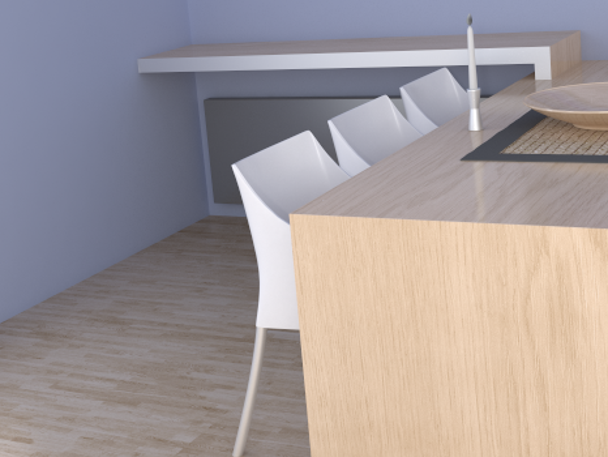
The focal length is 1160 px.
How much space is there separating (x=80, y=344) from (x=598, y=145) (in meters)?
1.93

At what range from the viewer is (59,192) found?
15.1 ft

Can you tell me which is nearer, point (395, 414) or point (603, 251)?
point (603, 251)

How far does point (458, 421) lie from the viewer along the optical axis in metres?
2.66

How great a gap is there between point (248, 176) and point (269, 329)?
1.09 m

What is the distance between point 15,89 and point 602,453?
2694 millimetres

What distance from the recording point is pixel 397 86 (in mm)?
5028

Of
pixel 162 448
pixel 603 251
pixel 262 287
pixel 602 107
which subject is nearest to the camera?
pixel 603 251

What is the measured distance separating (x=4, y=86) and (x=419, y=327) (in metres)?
2.28

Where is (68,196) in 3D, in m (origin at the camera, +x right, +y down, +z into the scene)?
(-0.96, -0.13, 4.66)

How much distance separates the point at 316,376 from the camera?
279cm

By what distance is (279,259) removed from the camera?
2.94 metres

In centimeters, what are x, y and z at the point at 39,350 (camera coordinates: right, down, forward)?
(-92, 42, 403)

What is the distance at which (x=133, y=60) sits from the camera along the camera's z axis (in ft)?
16.5

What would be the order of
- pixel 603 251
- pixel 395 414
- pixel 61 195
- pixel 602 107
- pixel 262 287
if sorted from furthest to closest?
pixel 61 195, pixel 602 107, pixel 262 287, pixel 395 414, pixel 603 251

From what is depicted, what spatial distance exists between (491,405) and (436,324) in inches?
8.3

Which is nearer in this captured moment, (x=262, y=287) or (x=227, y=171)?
(x=262, y=287)

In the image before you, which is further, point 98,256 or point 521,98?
point 98,256

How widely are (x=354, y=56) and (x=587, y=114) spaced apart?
1565 mm

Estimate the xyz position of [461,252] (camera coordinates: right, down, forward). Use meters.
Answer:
(0.34, 0.05, 2.54)

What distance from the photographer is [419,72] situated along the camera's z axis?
497 cm

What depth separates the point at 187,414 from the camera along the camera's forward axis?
3421 mm

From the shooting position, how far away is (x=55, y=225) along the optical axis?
4.60m
